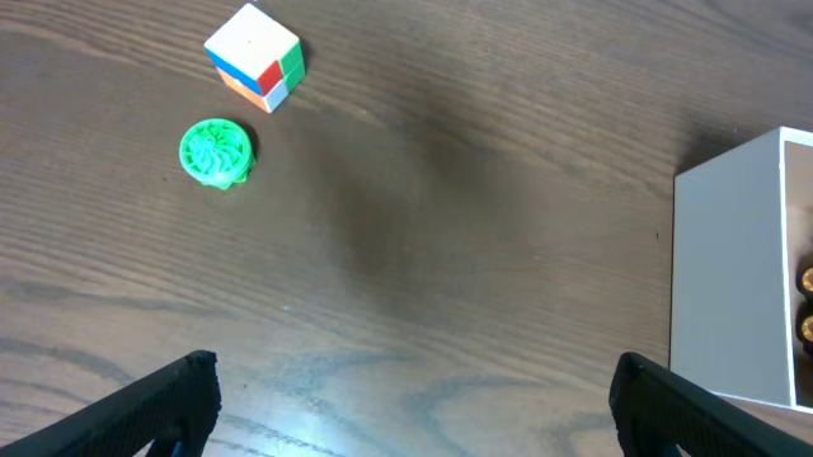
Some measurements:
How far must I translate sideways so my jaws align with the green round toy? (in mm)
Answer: Left by 145 mm
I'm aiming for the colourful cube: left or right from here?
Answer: Left
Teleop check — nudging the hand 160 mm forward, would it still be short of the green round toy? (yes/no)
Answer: Yes
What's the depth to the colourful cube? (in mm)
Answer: ~307 mm
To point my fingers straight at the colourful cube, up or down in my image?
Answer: Up
